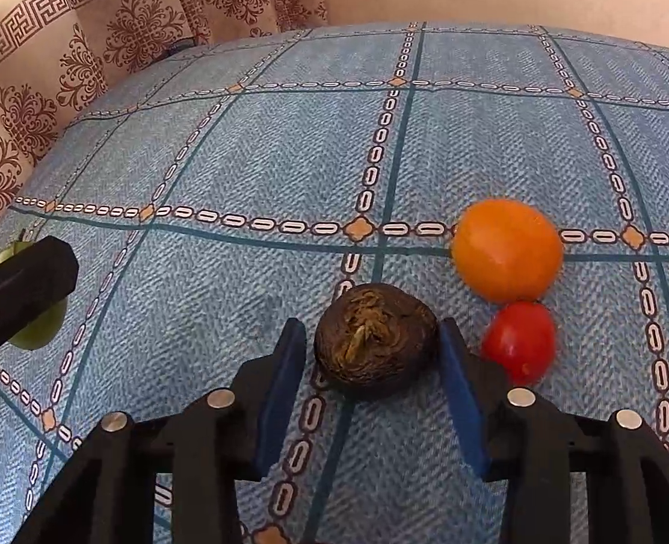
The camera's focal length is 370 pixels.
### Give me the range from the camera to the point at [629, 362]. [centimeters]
10.0 centimeters

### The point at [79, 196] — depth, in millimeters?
229 millimeters

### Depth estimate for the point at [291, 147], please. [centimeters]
20.3 centimeters

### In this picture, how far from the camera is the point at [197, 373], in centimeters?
13.8 centimeters

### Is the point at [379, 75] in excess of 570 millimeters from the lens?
no

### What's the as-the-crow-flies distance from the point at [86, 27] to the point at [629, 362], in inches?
25.4 inches

